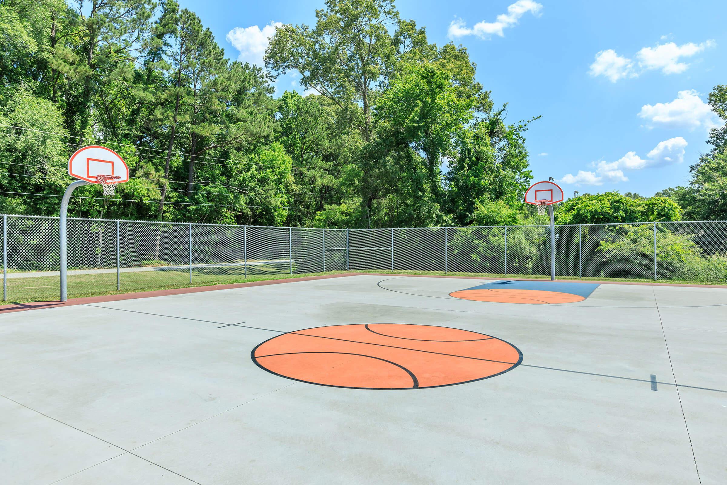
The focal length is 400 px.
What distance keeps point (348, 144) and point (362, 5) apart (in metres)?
9.58

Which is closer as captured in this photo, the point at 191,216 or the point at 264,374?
the point at 264,374

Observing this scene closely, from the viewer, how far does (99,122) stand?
28.0m

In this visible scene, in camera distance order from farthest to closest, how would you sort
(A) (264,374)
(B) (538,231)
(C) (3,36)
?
(C) (3,36) → (B) (538,231) → (A) (264,374)

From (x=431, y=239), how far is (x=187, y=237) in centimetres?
1562

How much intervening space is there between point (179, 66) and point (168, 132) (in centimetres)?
510

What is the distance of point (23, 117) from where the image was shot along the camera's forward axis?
21125 mm

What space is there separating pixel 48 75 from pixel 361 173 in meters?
21.7

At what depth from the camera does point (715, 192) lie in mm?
16469

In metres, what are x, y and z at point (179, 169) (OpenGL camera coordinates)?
(-13.95, 5.50, -30.06)

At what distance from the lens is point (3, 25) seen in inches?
805

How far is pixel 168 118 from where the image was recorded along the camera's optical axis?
26.0 metres

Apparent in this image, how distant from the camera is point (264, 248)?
63.2ft

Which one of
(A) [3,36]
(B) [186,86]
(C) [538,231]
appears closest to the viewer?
(C) [538,231]

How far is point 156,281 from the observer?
580 inches

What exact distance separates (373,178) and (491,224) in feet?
23.7

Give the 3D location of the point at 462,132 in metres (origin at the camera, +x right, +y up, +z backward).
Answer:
(5.27, 5.90, -21.20)

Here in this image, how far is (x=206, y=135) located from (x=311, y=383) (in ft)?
88.7

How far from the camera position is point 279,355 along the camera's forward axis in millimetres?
4691

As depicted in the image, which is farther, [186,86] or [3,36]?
[186,86]

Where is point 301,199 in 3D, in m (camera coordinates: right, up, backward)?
(-5.32, 3.64, -33.91)

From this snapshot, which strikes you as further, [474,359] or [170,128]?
[170,128]

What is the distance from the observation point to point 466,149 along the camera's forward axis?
20938mm
